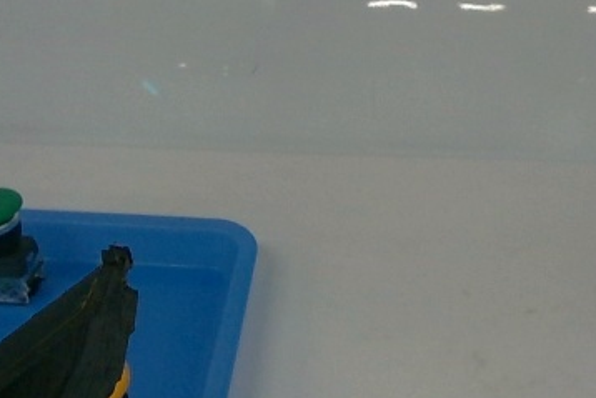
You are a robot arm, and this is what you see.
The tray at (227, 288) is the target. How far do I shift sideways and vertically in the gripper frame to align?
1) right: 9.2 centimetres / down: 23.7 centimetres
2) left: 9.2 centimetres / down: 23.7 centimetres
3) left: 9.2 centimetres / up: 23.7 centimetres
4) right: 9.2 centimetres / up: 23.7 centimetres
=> 2
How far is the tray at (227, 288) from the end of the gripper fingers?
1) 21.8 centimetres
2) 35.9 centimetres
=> 2
